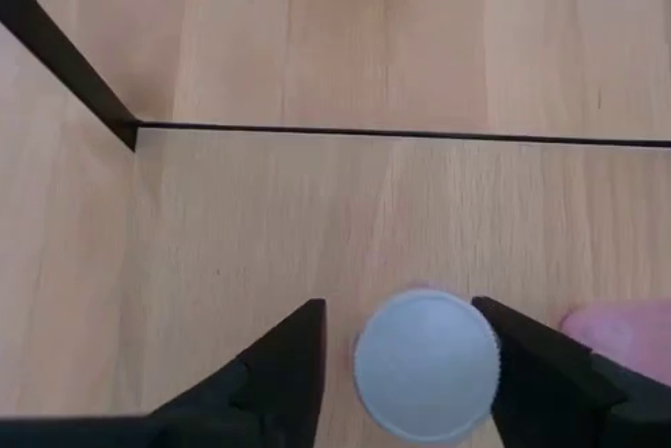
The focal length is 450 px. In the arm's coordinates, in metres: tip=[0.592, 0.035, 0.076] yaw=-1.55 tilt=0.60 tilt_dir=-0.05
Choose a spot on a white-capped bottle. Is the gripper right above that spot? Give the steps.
White-capped bottle: at (425, 366)
Going straight down, the gripper lands at: (404, 319)
Error right in the image: about 0.000 m
Error up in the image: about -0.011 m
Image right, in the arm's axes = (cos(yaw), sin(yaw)) = (cos(-1.55), sin(-1.55)) = (0.021, -1.000)
Image up, in the arm's axes = (-sin(yaw), cos(yaw)) = (1.000, 0.021)
Move = error right * image right + error up * image up = 0.000 * (0.021, -1.000) + (-0.011) * (1.000, 0.021) = (-0.011, 0.000) m
Goal = tip + move = (0.592, 0.035) + (-0.011, 0.000) = (0.581, 0.035) m
Length of the move = sqrt((-0.011)^2 + 0.000^2) = 0.011 m
Lined up (within 0.02 m)? 0.011 < 0.02, so yes
